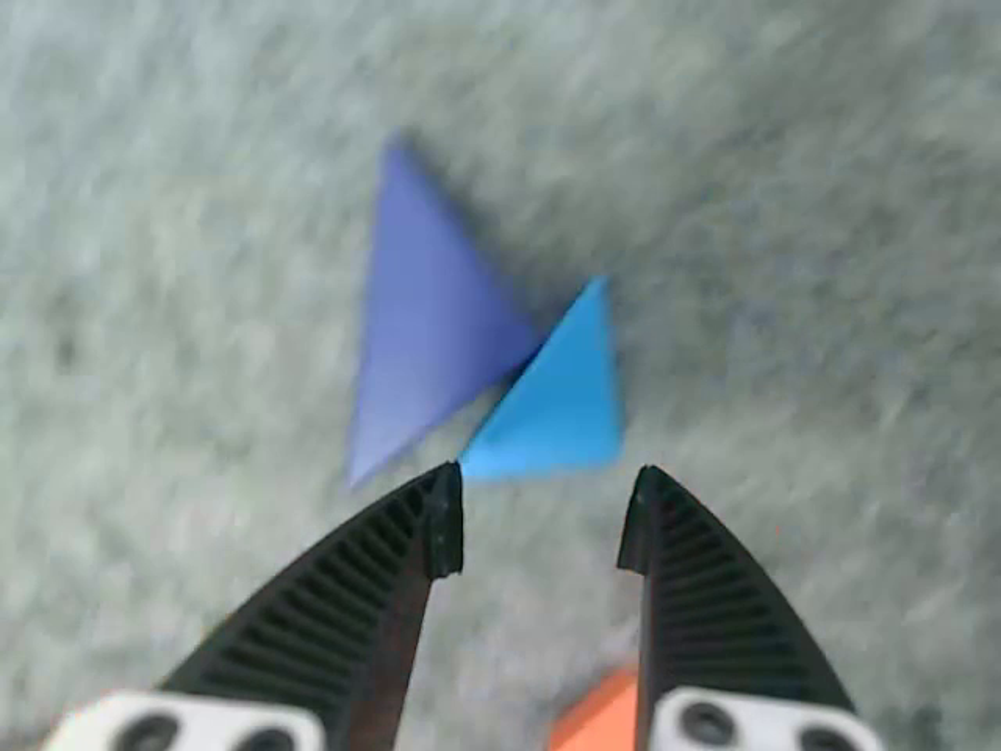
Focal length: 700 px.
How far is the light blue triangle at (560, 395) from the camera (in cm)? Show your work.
Real size ≈ 2.3 cm
Opposite edges: (526, 369), (620, 441)
Apparent size = √((620 − 526)² + (441 − 369)²) = 118 px
Distance = focal length × real size ÷ apparent size = 700 × 2.3 ÷ 118 = 13.6 cm
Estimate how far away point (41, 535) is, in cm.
16.0
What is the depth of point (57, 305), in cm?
15.1
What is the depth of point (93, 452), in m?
0.155
